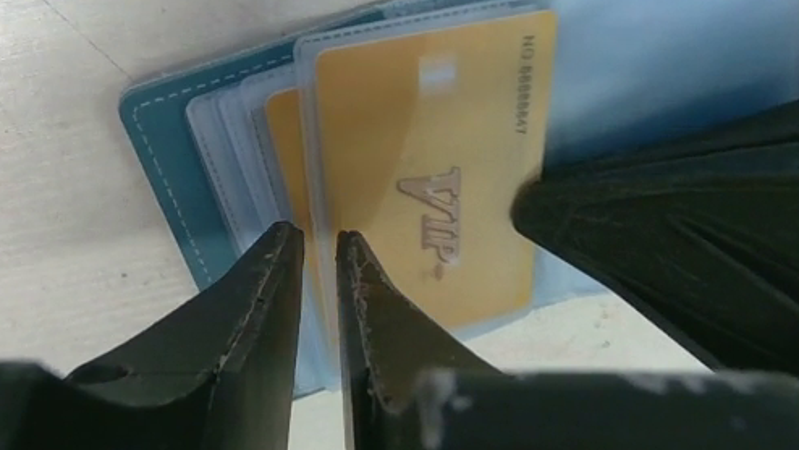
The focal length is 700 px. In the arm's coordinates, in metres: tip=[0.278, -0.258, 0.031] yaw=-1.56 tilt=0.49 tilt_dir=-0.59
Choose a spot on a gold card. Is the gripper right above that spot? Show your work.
Gold card: at (432, 97)
Where the gripper would land: (303, 212)
Gap right in the image ~ 0.028 m
Gap up in the image ~ 0.026 m
Image right, in the arm's axes = (cos(yaw), sin(yaw)) = (cos(-1.56), sin(-1.56)) = (0.011, -1.000)
Image up, in the arm's axes = (-sin(yaw), cos(yaw)) = (1.000, 0.011)
Move = gap right * image right + gap up * image up = 0.028 * (0.011, -1.000) + 0.026 * (1.000, 0.011) = (0.026, -0.028) m
Goal = tip + move = (0.278, -0.258) + (0.026, -0.028) = (0.304, -0.286) m
Distance to move = sqrt(0.026**2 + (-0.028)**2) = 0.038 m
Lined up (within 0.02 m)? 0.038 >= 0.02, so no
